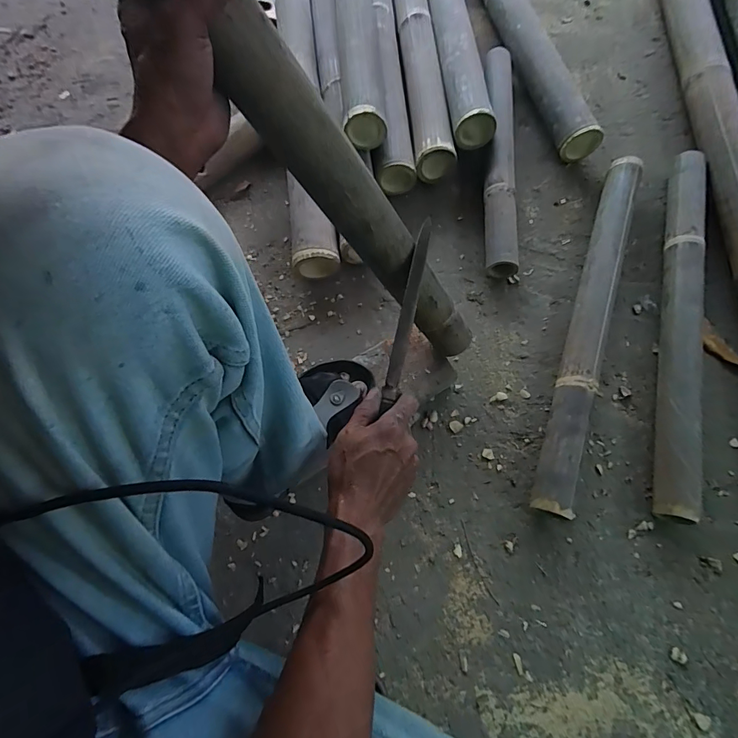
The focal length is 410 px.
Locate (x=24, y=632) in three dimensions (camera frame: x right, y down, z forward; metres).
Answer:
(-0.198, 0.151, 0.236)

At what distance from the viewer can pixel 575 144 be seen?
0.863 meters

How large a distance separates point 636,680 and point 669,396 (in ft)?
1.376

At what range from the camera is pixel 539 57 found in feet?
3.060

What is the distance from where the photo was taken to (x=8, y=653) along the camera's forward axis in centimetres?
21.5

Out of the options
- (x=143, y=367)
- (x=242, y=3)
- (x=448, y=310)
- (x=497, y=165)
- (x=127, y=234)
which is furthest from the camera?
(x=497, y=165)

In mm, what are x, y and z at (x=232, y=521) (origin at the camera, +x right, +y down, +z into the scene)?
(-214, 240, 648)

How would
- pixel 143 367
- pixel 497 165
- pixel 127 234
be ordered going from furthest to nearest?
pixel 497 165 > pixel 143 367 > pixel 127 234

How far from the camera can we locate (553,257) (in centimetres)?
82.4

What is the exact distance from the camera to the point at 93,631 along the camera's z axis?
289 mm

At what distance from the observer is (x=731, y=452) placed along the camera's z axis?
26.72 inches

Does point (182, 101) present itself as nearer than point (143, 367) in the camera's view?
No

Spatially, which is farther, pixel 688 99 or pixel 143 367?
pixel 688 99

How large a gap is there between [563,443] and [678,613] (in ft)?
0.947

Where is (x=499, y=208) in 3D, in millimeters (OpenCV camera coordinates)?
(248, -305, 784)

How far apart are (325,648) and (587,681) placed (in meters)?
0.492

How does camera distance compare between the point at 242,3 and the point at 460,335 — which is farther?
the point at 460,335

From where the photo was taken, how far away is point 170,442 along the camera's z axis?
22.3cm

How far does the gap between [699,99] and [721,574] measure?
0.943m

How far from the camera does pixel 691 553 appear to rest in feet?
2.067

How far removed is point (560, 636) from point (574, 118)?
94.2cm

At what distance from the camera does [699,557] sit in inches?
24.74

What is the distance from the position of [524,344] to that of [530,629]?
0.453m
